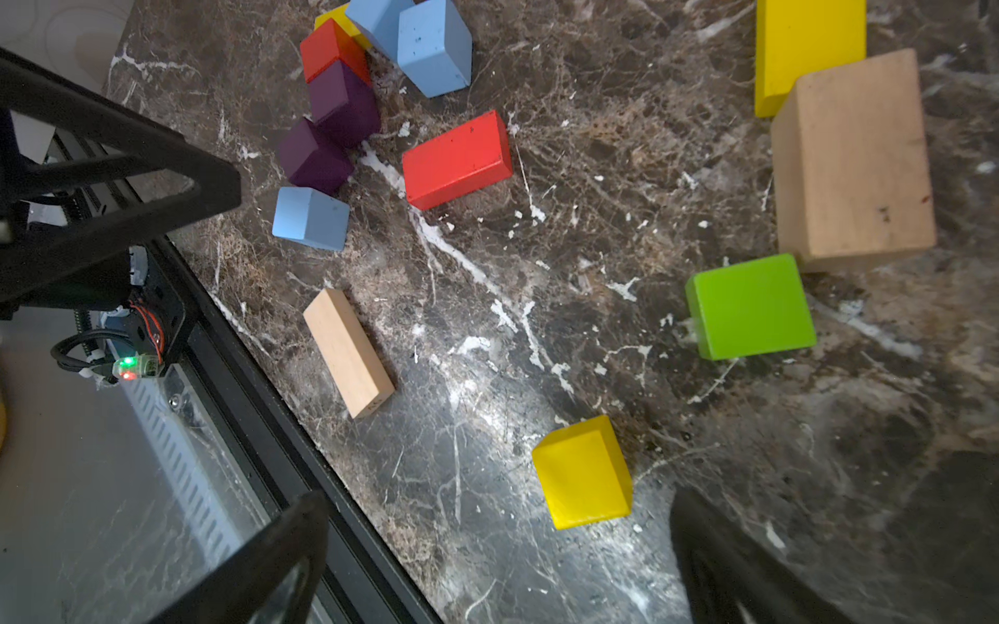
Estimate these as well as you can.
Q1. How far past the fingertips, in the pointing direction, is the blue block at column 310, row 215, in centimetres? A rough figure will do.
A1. 15 cm

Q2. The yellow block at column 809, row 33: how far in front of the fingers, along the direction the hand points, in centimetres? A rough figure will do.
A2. 10 cm

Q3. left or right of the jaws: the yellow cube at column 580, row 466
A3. Right

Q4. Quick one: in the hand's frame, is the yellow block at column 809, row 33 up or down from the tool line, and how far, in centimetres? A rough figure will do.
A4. Up: 12 cm

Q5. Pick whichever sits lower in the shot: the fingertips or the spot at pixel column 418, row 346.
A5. The fingertips

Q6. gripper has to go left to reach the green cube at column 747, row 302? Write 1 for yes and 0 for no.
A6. 0

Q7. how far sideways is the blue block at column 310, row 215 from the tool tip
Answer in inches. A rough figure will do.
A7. Left: 4 in

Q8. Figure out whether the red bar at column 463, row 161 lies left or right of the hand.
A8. Left

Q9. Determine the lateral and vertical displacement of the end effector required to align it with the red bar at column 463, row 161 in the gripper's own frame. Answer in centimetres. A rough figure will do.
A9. Left: 2 cm and up: 7 cm

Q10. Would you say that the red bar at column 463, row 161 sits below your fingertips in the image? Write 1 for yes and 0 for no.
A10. 0

